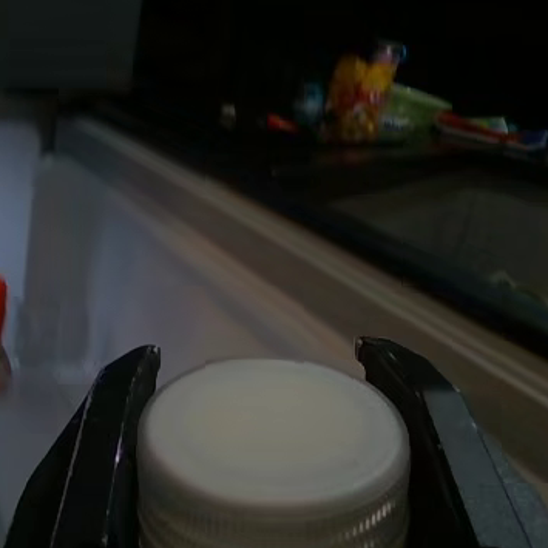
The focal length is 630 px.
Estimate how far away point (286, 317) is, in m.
0.380
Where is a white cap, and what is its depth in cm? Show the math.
Pixel: (272, 462)
Opposite edges: (139, 493), (405, 493)
Apparent size = 405 − 139 = 266 px
Real size ≈ 3.1 cm
Depth = focal length × real size ÷ apparent size = 630 × 3.1 ÷ 266 = 7.3 cm
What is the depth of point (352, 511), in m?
0.068
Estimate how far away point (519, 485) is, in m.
0.071
